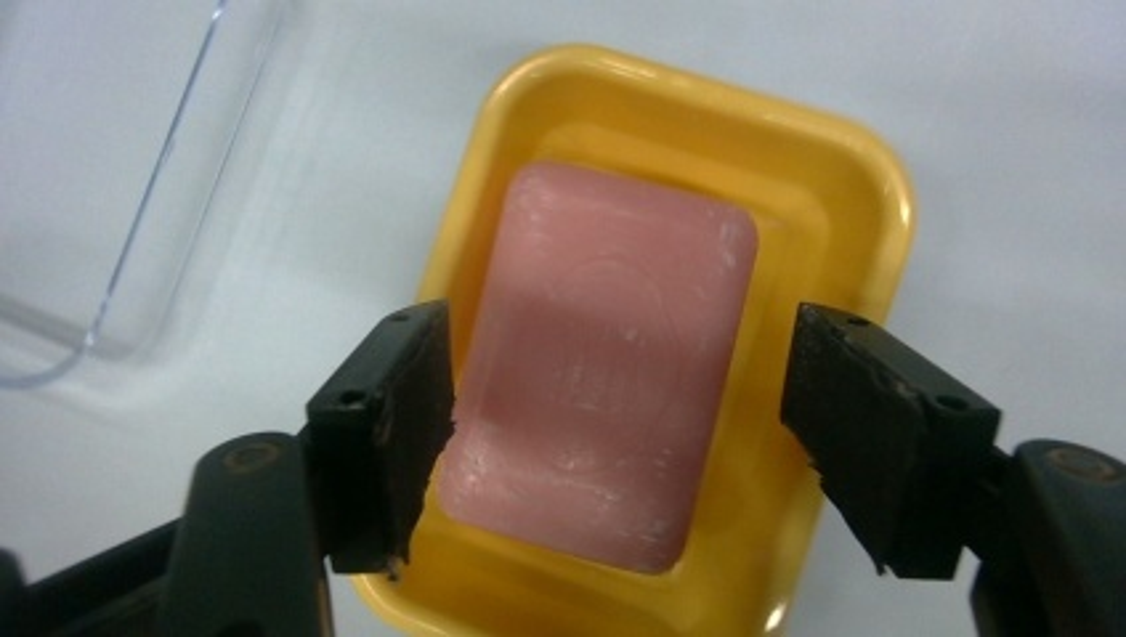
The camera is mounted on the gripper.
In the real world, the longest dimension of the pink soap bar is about 0.075 m.
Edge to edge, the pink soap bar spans 0.049 m.
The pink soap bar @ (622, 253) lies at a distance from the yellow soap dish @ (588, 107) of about 0.039 m.
